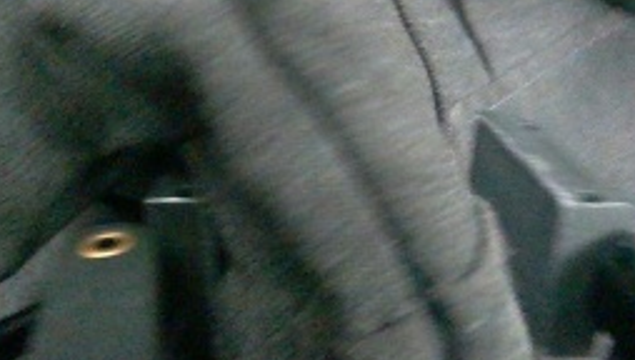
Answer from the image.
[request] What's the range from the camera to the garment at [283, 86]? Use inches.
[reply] 3.5
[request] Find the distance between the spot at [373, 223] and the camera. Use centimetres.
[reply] 7.5
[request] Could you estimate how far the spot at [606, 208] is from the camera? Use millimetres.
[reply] 78
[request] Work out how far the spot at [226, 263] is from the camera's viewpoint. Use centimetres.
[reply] 7.8
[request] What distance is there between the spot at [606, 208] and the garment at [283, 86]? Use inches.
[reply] 2.0
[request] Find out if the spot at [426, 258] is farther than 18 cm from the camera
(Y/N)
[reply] N
